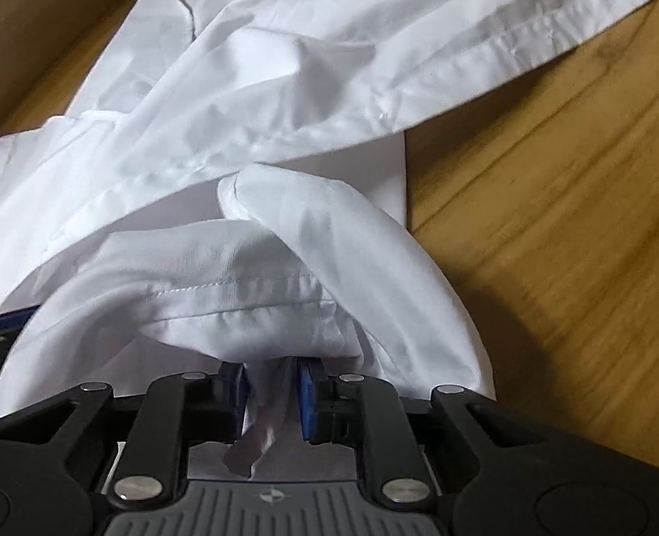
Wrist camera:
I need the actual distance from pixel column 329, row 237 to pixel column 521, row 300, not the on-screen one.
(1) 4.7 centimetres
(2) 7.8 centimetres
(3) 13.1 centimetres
2
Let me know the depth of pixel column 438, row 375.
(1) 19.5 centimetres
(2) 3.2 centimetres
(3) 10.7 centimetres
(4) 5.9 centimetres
3
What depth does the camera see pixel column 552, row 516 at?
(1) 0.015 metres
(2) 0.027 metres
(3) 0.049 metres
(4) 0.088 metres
3
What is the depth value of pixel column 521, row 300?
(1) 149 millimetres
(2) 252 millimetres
1
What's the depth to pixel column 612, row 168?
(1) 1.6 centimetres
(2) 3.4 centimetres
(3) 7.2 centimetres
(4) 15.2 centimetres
4
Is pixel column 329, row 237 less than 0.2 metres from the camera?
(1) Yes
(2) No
1
